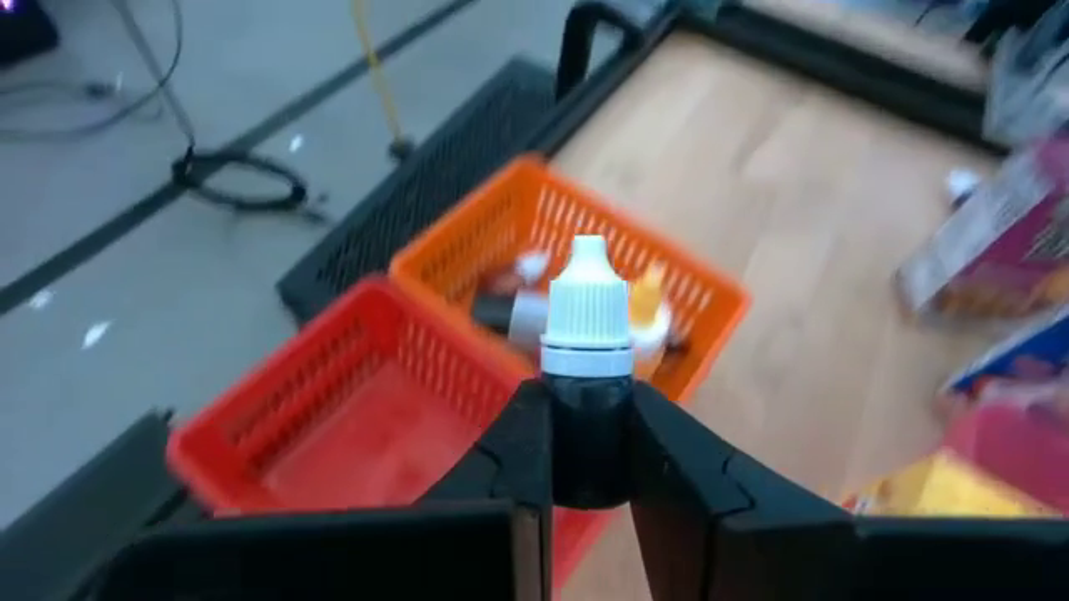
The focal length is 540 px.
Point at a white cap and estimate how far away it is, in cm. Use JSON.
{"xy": [588, 328], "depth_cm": 9.3}
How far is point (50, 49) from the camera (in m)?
1.658
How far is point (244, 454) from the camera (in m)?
0.237
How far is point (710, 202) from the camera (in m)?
0.390
